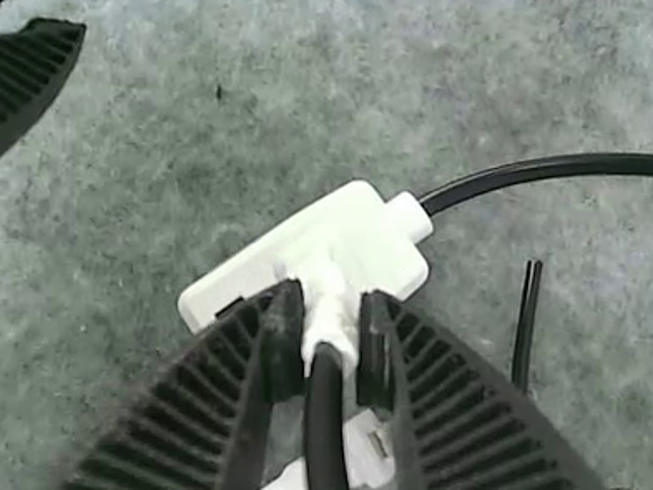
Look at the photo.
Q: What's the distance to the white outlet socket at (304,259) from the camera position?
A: 15.1cm
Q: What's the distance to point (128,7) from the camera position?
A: 17.3cm
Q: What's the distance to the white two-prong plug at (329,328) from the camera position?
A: 12.2cm
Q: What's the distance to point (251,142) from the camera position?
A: 17.2cm
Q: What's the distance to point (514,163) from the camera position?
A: 17.3cm
